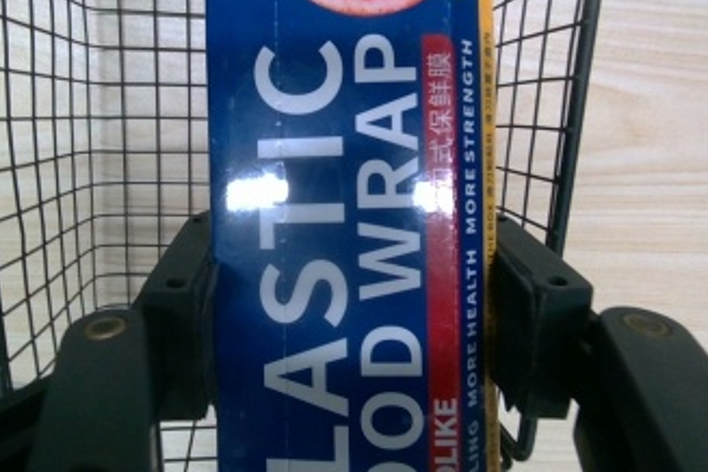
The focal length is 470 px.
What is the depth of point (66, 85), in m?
0.181
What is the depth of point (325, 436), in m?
0.080
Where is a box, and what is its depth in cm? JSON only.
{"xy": [354, 92], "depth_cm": 7.7}
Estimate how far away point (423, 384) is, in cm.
7.9
